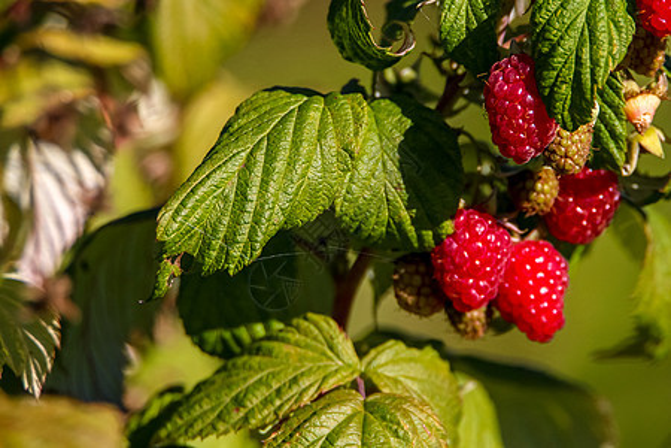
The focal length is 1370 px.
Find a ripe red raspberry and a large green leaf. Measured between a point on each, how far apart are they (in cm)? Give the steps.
Ripe red raspberry: pixel (518, 109), depth ≈ 29.0 cm
Large green leaf: pixel (313, 176), depth ≈ 29.3 cm
Difference across the image ≈ 4.5 cm
Depth difference = 29.3 - 29.0 = 0.3 cm
Straight-line distance = √(difference across the image² + depth difference²) = √(4.5² + 0.3²) = 4.5 cm
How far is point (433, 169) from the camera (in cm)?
30.1
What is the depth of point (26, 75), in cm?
43.8
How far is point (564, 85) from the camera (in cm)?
28.3
